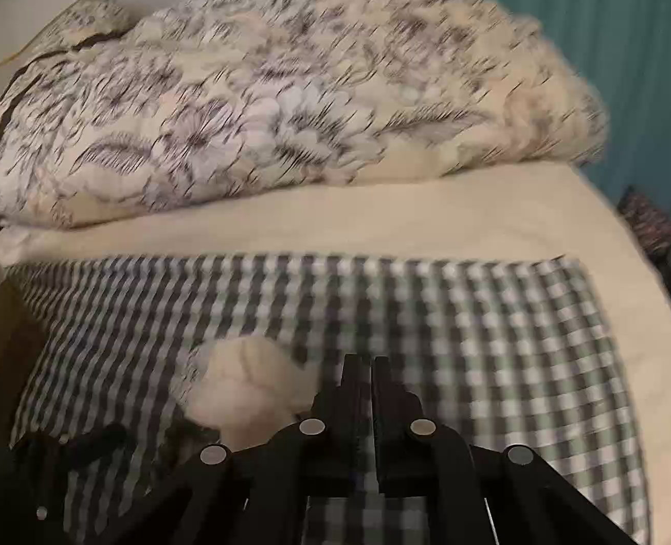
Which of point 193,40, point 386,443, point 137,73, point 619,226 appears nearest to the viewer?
point 386,443

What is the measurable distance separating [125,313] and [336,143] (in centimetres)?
24.3

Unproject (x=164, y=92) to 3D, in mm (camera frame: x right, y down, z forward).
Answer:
(-194, -198, 274)

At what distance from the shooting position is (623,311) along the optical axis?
0.172 metres

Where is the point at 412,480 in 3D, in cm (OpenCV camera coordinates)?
(1.7, 4.8, 6.0)

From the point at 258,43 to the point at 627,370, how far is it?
480mm

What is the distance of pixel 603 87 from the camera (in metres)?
0.670

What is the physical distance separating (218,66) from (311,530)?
407mm

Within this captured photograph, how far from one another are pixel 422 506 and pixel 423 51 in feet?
1.286

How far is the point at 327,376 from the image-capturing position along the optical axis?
0.174 m

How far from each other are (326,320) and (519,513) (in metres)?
0.165

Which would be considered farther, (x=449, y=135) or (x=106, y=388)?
(x=449, y=135)

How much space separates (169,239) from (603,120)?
1.965 feet

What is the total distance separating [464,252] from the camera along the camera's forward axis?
231mm

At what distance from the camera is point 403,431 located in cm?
7.2

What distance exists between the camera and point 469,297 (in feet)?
0.653

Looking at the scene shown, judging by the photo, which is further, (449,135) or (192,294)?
(449,135)

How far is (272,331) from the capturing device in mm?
199

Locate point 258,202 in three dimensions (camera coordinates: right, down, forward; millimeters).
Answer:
(-79, -71, 312)

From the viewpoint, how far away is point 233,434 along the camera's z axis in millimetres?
117

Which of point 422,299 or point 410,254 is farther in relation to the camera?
point 410,254

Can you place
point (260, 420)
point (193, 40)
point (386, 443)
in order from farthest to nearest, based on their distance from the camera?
point (193, 40)
point (260, 420)
point (386, 443)

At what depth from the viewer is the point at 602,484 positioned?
0.308 feet
